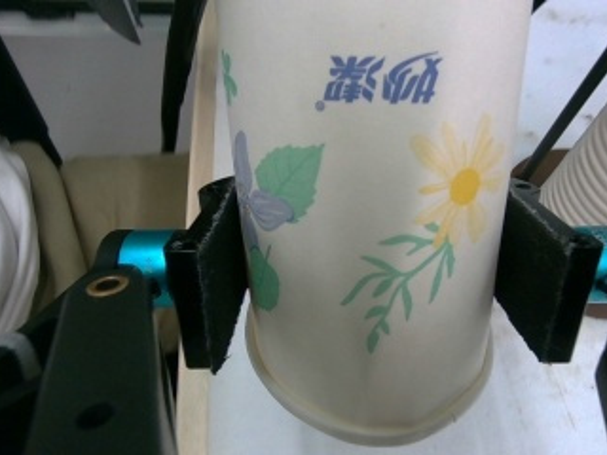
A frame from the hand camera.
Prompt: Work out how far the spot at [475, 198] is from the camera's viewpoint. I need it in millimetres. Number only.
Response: 76

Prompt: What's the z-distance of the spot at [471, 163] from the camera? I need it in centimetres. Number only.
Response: 7.3

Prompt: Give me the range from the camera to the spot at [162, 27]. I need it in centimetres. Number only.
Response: 134.4

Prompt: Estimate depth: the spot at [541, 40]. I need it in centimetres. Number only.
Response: 32.0

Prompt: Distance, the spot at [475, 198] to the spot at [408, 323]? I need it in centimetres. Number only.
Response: 2.8

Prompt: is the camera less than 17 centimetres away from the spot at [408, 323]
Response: Yes.

